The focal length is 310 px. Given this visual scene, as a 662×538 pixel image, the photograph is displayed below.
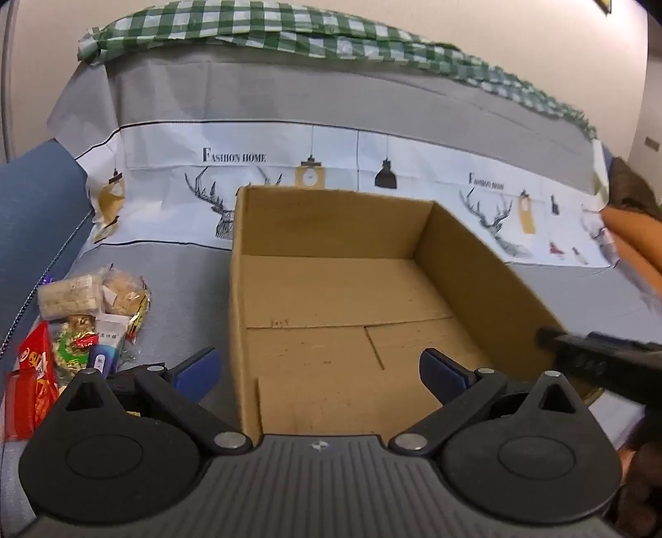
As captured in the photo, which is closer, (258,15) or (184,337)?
(184,337)

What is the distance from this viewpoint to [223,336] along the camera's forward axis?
332 millimetres

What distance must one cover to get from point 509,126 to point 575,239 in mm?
451

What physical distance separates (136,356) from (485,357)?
401 mm

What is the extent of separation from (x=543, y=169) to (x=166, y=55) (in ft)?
3.457

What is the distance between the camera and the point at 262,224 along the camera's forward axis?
1.294 ft

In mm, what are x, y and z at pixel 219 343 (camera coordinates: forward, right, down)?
(322, -114, 73)

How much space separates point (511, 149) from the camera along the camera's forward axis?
0.694 meters

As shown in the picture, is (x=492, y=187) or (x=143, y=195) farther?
(x=492, y=187)

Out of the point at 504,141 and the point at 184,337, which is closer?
the point at 184,337

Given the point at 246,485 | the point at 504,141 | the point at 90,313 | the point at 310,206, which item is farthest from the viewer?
the point at 504,141

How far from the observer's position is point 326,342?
1.049 feet

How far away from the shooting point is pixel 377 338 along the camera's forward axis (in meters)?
0.334

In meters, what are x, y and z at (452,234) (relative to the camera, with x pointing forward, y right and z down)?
(0.398, 0.181, -0.059)

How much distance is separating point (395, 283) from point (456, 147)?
0.462 meters

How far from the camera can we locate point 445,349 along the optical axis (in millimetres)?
334

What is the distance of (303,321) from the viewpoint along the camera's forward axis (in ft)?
1.107

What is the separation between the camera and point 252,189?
14.10 inches

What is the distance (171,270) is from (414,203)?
0.355 meters

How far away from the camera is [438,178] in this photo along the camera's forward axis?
664 mm

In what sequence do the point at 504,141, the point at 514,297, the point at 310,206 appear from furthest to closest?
the point at 504,141 → the point at 310,206 → the point at 514,297

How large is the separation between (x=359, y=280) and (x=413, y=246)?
0.387 ft

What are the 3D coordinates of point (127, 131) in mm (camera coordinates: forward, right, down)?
(453, -372, -277)
